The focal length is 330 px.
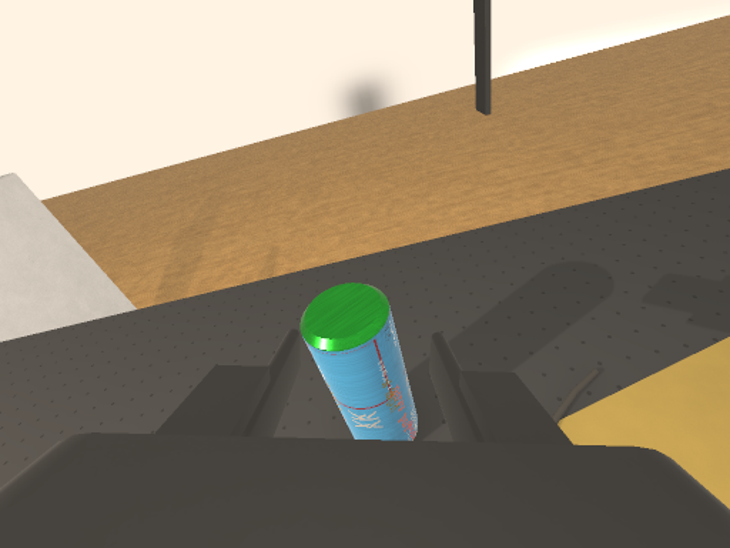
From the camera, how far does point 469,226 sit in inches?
63.80

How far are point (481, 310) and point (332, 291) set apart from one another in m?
0.199

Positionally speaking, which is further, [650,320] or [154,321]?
[154,321]

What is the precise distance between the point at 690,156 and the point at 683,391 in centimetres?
212.0

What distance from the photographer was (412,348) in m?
0.322

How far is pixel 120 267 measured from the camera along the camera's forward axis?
7.130 ft

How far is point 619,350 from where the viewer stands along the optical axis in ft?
0.895

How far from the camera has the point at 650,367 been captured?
0.840 ft

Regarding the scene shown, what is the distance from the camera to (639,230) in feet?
1.248

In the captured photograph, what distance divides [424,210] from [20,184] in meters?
1.615

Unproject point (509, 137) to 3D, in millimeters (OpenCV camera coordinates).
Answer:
(1058, -995, 2406)

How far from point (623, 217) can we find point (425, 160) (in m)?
2.170

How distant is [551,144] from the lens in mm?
2147

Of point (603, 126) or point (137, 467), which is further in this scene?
point (603, 126)

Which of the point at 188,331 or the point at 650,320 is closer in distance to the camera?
the point at 650,320

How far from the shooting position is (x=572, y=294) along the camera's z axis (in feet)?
1.081

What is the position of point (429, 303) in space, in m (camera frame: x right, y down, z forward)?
(0.072, 0.032, 0.365)

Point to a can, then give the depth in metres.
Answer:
(361,361), 0.177 metres
